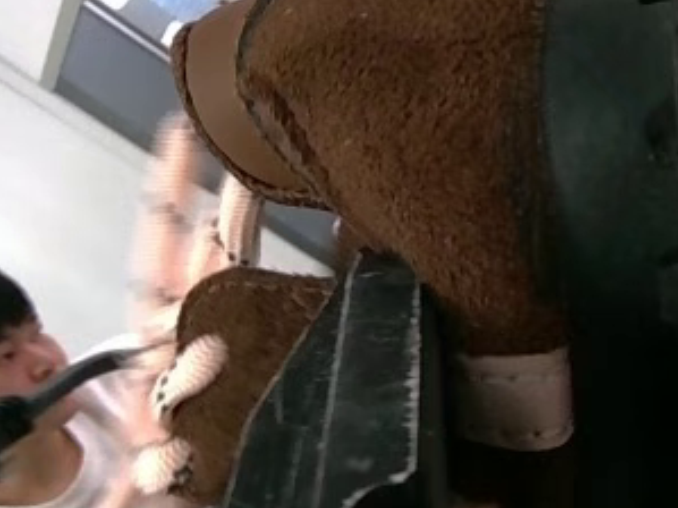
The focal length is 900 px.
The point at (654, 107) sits 77mm from the camera.
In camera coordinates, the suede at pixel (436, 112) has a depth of 80mm.
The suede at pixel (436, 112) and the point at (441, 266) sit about 14mm from each other.
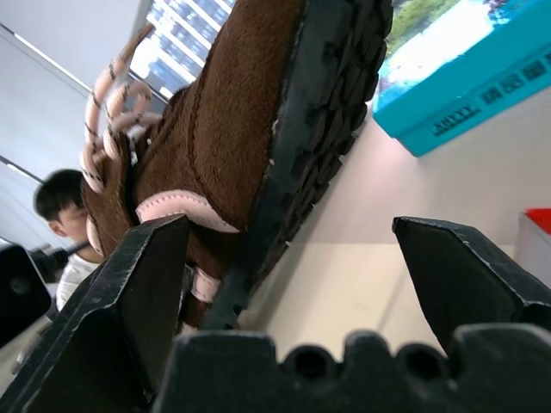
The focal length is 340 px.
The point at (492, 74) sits 350mm from the camera.
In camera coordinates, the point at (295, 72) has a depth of 85mm.
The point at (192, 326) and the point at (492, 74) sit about 389mm from each other.
